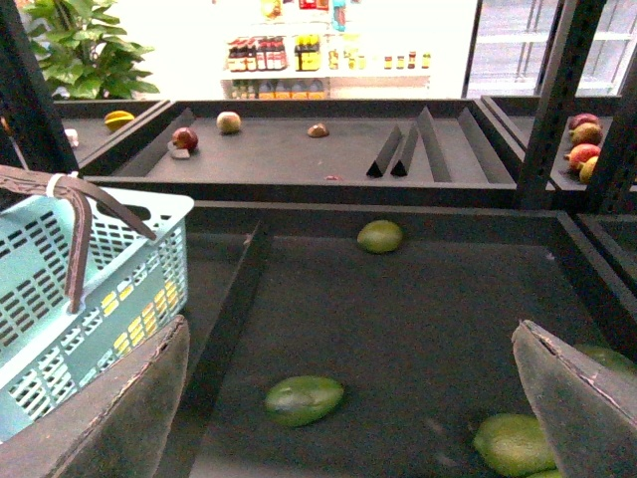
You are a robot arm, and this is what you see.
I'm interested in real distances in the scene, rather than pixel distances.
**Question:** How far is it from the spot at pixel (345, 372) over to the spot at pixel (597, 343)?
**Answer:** 39.2 cm.

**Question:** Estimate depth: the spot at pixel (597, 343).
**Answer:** 60.3 cm.

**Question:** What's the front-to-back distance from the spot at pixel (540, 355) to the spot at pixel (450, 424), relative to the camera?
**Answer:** 40.7 cm.

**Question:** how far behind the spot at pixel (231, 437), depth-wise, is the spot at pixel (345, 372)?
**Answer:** 7.9 cm.

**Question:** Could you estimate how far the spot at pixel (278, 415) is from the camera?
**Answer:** 48.5 cm.

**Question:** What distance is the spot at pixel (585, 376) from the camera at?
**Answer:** 7.7 cm.

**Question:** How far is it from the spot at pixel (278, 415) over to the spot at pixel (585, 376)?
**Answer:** 46.0 cm.

